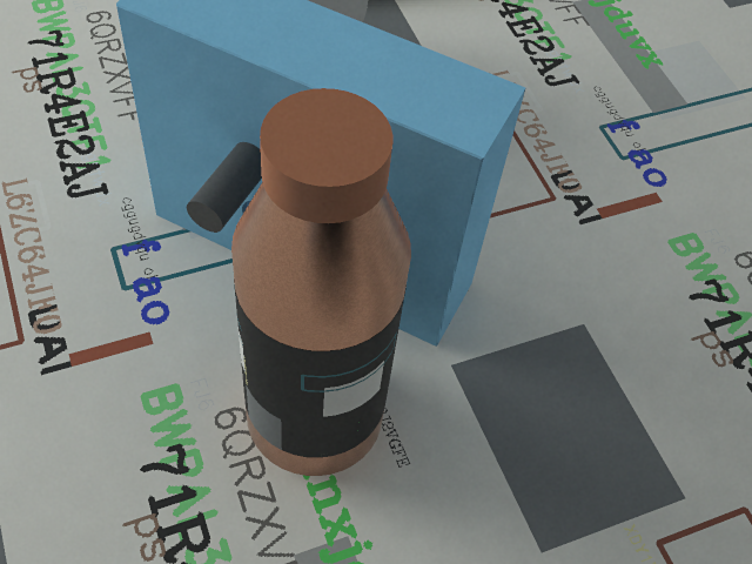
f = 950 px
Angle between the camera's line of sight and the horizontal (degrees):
55
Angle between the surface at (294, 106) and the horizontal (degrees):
0
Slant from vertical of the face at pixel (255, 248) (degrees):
21
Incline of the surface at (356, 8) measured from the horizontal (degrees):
90
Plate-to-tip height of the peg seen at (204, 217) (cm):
3
